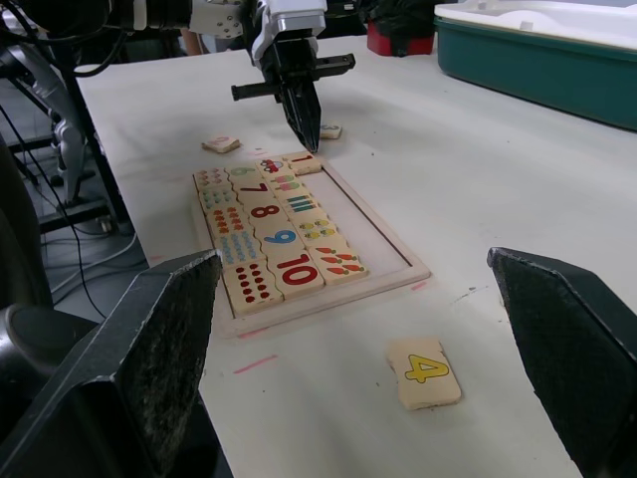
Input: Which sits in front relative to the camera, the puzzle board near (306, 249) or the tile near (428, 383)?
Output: tile
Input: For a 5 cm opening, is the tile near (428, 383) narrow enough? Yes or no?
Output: yes
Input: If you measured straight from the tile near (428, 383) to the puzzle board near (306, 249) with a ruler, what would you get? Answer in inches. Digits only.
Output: 4.6
